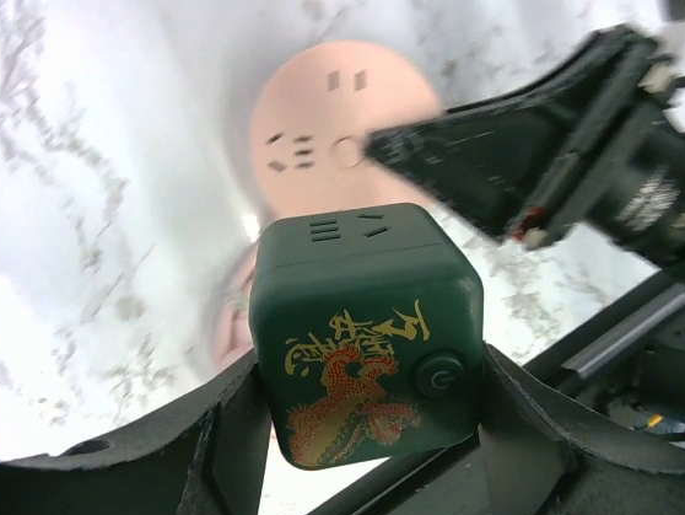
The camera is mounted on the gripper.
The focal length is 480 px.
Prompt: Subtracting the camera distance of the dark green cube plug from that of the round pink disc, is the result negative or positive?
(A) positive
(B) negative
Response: (A) positive

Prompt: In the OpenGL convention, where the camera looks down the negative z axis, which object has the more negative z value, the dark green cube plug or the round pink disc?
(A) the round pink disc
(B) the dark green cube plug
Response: (A) the round pink disc

